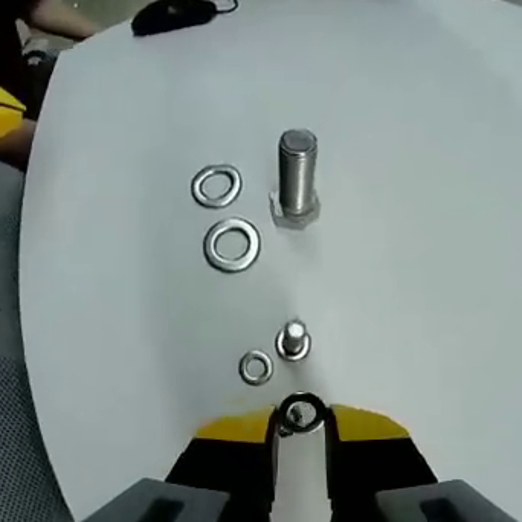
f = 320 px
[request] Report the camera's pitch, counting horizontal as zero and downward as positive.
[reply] 69°.
